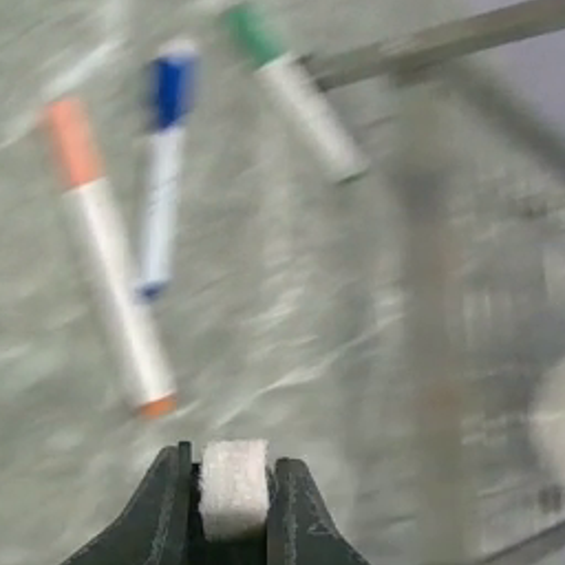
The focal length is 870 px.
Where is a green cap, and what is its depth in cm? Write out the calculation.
Location: (246, 23)
Edge pixels: (233, 8), (273, 61)
Span in pixels = √((273 − 233)² + (61 − 8)²) = 66 px
Real span ≈ 3.1 cm
Distance = focal length × real span / span in pixels = 870 × 3.1 / 66 = 40.9 cm
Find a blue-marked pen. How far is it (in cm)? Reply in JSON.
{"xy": [177, 62], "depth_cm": 36.2}
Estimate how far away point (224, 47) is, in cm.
40.7
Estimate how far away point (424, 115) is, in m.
0.431
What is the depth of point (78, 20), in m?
0.331
